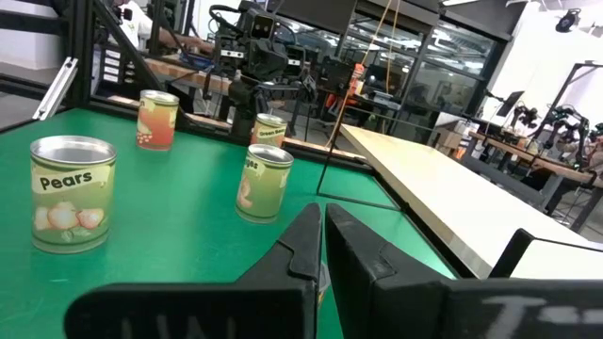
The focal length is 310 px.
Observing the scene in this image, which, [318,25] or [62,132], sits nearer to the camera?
[62,132]

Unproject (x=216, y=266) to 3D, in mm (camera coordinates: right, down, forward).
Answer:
(-91, 106, 336)

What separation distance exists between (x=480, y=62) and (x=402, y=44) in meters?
1.314

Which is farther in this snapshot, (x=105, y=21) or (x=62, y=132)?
(x=105, y=21)

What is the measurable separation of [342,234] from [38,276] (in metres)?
0.306

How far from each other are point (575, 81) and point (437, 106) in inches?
82.19

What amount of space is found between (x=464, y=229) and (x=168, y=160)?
475mm

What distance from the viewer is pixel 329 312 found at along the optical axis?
322 mm

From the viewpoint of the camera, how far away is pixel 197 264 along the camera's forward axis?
0.330 m

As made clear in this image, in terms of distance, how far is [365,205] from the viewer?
608 mm

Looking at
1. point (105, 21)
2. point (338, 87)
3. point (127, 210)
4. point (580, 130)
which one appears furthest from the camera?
point (338, 87)

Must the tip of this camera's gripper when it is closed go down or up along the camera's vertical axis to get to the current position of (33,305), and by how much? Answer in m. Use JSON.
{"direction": "down", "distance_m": 0.088}

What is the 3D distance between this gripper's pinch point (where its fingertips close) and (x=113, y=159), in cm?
26.5

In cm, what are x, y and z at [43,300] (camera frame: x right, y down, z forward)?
(-20.5, 10.6, 24.4)

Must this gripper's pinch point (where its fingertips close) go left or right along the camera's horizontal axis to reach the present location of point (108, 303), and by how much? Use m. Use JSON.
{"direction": "left", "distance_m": 0.032}

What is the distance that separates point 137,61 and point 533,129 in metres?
3.968

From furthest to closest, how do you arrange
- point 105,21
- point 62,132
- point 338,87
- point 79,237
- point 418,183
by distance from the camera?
point 338,87 → point 105,21 → point 62,132 → point 418,183 → point 79,237

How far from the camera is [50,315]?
0.235 metres

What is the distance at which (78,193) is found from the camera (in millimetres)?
270

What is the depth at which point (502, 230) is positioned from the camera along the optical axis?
0.269 m

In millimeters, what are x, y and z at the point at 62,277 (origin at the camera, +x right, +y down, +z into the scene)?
(-208, 95, 267)

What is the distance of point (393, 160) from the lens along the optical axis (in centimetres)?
40.4

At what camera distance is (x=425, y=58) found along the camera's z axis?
504.3 centimetres

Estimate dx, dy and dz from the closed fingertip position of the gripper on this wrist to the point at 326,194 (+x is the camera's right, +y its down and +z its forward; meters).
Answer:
(0.042, 0.031, 0.493)

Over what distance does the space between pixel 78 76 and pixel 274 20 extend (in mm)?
423

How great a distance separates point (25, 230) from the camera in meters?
0.303

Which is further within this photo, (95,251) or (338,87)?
(338,87)
